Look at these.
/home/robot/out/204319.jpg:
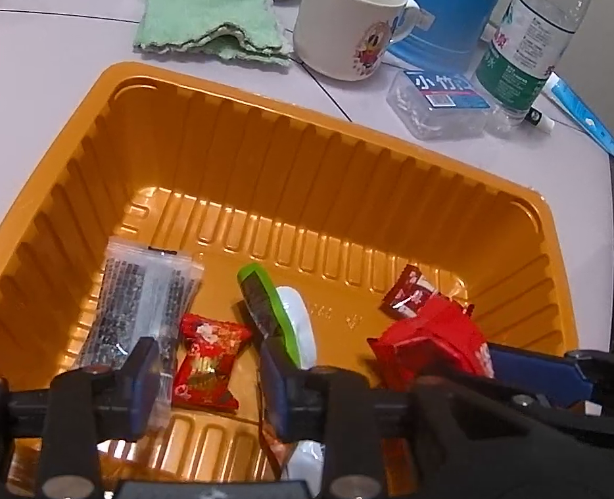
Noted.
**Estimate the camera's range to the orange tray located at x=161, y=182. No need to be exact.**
28 centimeters

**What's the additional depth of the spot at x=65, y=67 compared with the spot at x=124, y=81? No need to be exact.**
9 centimeters

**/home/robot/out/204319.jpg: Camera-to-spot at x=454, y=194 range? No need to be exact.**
28 centimeters

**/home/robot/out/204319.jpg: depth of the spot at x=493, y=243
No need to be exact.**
29 centimeters

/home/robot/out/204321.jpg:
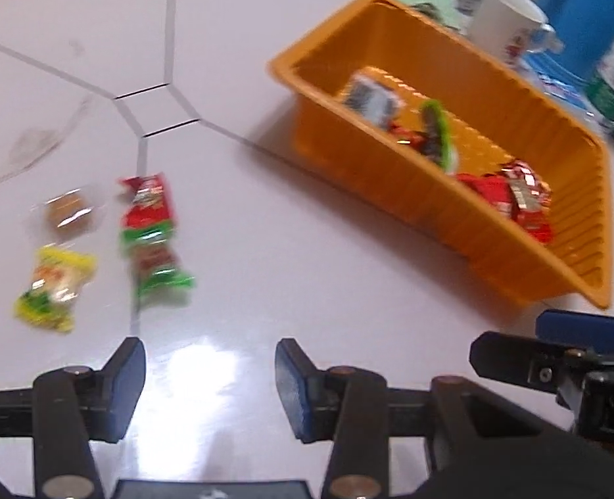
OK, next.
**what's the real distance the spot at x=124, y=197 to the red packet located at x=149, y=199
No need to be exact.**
3 centimeters

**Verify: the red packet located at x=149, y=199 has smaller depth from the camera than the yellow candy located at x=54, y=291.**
No

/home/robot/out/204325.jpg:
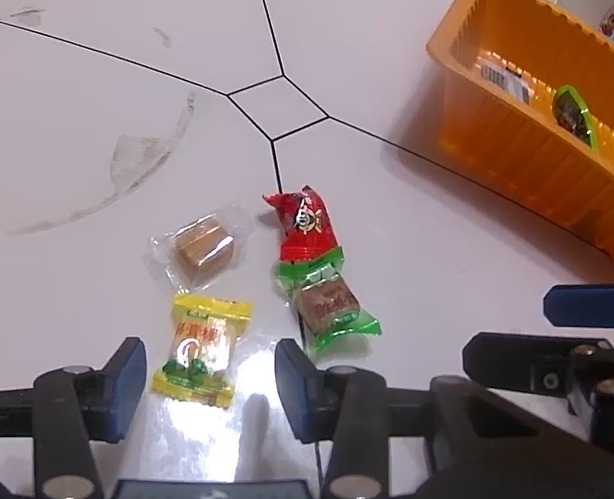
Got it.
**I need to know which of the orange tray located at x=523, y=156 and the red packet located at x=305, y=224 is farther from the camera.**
The orange tray

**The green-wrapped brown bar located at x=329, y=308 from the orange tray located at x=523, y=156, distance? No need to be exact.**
15 centimeters

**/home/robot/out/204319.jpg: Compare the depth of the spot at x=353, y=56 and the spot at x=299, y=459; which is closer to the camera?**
The spot at x=299, y=459

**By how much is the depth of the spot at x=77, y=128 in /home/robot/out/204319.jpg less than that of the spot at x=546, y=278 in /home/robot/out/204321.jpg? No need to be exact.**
10 centimeters

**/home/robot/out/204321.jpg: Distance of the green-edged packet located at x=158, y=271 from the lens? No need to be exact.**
25 centimeters

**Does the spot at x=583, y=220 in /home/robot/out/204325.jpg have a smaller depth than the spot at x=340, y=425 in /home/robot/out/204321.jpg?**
No

